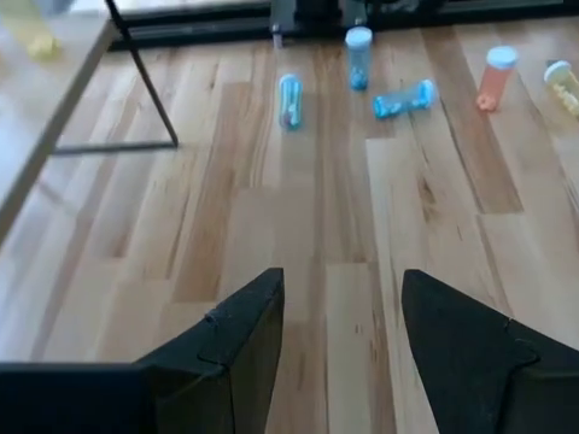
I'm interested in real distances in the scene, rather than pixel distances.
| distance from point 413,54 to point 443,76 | 5 cm. |
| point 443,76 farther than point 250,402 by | 37 cm. |
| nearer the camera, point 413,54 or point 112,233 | Point 112,233. |
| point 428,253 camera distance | 32 cm. |
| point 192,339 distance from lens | 7 cm. |
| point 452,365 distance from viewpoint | 8 cm. |
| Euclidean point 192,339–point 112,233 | 34 cm. |
